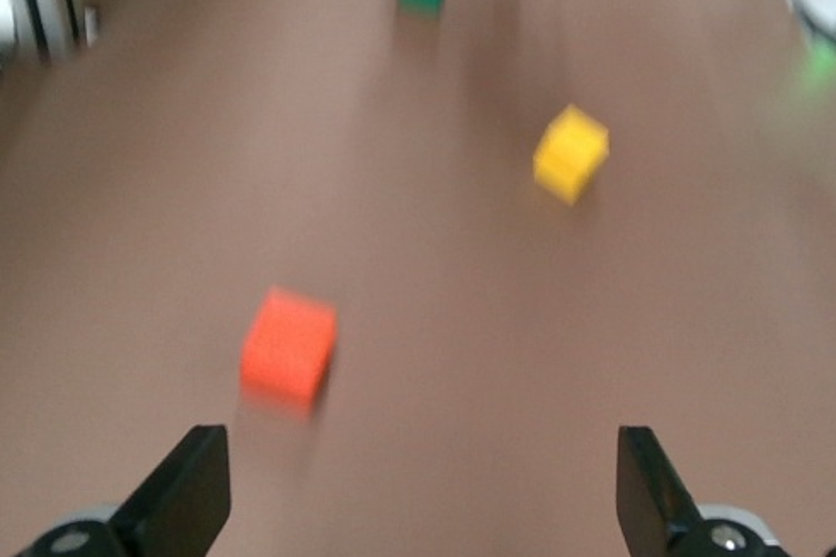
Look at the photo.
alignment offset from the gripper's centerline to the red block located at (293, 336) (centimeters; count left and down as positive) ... (+10.5, +5.8)
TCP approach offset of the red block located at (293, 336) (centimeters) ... 26.8
